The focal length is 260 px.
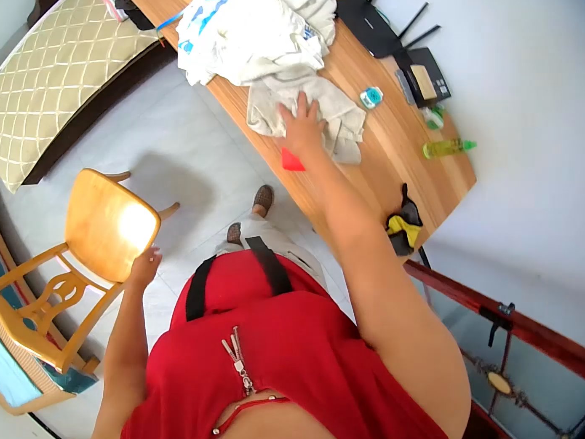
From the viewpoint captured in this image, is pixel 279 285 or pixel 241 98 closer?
pixel 279 285

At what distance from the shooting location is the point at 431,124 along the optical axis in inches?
26.52

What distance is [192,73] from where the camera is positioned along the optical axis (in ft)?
1.763

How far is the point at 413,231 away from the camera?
707 millimetres

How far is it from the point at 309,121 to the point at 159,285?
122.4 cm

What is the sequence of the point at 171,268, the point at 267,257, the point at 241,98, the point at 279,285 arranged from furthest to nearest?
the point at 171,268, the point at 241,98, the point at 267,257, the point at 279,285

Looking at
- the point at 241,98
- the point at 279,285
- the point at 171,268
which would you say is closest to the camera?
the point at 279,285

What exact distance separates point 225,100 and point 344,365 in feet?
1.971

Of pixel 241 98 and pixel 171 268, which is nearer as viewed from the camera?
pixel 241 98

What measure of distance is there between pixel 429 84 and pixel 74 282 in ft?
4.671

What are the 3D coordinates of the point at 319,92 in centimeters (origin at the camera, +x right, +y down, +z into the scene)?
(7.5, -30.7, 57.7)

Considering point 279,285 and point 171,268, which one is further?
point 171,268

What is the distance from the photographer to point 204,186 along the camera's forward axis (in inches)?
50.55

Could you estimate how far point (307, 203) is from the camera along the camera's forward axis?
64.9 cm

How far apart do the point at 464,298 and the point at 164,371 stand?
98.5 centimetres

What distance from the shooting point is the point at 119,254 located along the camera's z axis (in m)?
0.872

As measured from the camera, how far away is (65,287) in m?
0.689

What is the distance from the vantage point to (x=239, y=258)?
0.456 meters

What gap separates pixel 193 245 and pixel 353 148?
1071 millimetres

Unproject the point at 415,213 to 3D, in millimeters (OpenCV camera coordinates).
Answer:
(359, -12, 694)

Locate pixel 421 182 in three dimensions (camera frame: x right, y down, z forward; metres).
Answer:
(0.399, -0.104, 0.716)

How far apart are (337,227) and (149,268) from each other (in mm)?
446

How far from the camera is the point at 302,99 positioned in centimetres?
56.4
